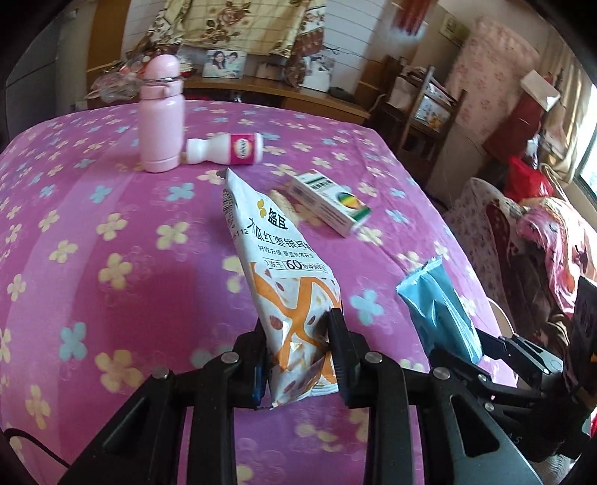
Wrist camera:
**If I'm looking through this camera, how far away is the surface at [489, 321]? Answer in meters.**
0.258m

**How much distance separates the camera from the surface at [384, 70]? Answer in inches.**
46.4in

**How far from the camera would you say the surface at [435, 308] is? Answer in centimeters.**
14.4cm

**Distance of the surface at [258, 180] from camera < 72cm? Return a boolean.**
True

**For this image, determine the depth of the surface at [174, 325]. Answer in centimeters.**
15.8cm

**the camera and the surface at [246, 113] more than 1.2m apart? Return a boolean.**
False

